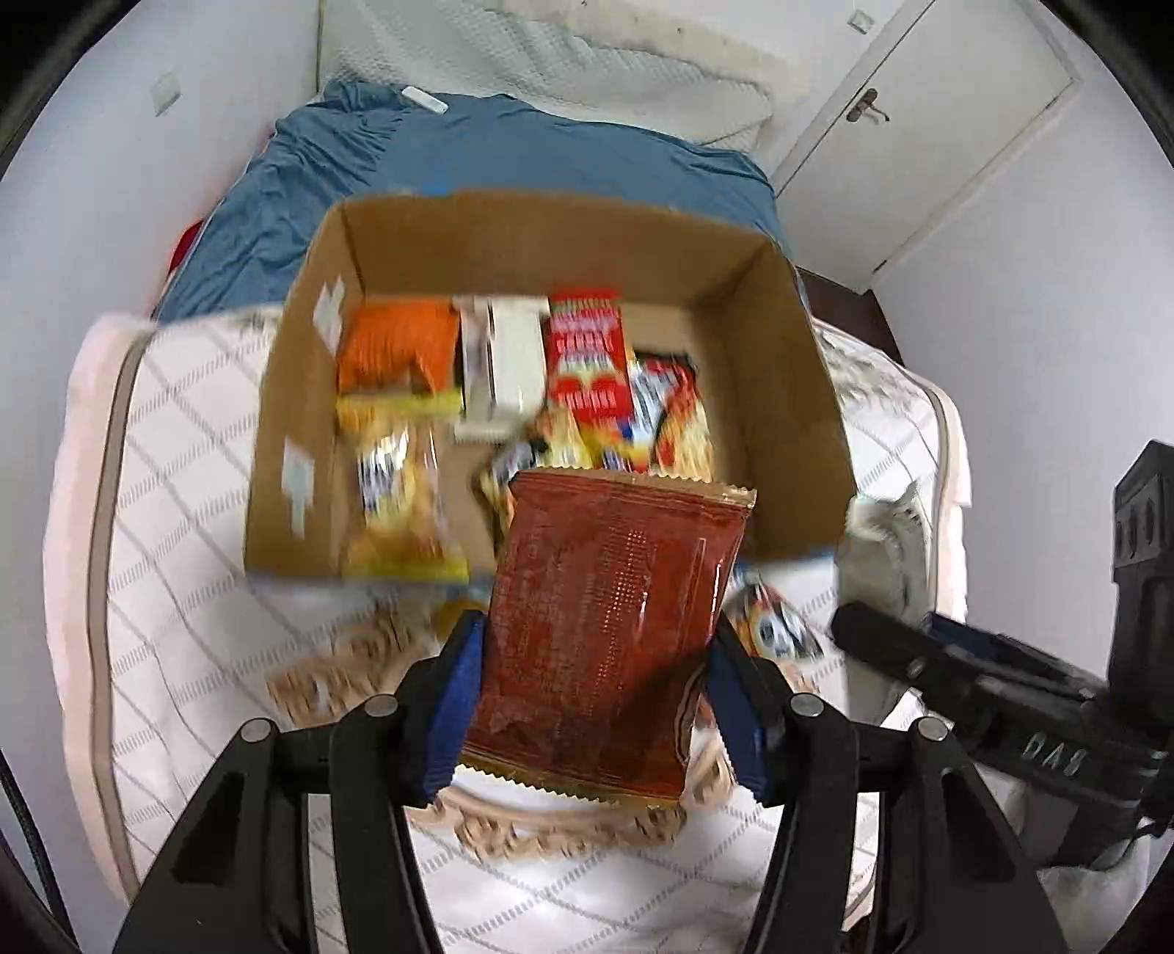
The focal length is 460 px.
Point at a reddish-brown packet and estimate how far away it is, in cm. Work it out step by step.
Location: (613, 568)
Endpoints: (490, 611), (704, 650)
Apparent size = √((704 - 490)² + (650 - 611)²) = 218 px
Physical size ≈ 5.4 cm
Distance from the camera = focal length · physical size / apparent size = 460 · 5.4 / 218 = 11.4 cm
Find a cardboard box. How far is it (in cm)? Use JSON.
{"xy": [706, 289], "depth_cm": 35.7}
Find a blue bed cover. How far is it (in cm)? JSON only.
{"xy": [365, 140], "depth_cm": 77.5}
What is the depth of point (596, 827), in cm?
24.4
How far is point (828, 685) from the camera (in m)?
0.315
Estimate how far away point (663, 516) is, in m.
0.110
